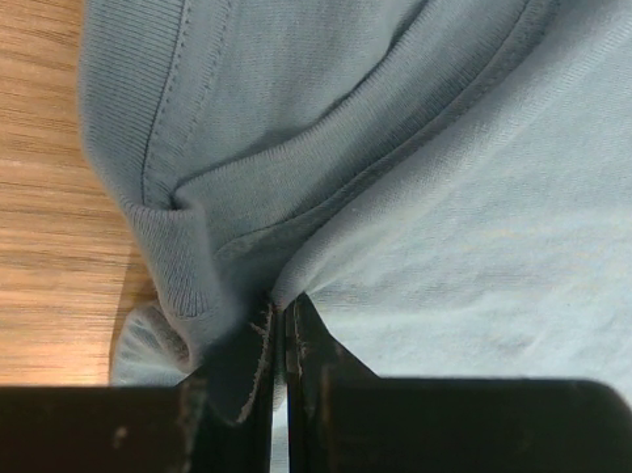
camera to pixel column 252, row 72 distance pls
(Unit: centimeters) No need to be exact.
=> 11
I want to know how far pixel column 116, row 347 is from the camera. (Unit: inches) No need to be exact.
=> 5
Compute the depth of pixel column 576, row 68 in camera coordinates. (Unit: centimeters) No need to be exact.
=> 13
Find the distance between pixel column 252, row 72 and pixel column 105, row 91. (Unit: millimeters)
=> 30
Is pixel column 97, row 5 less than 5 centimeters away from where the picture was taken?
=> No
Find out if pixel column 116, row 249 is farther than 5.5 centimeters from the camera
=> Yes
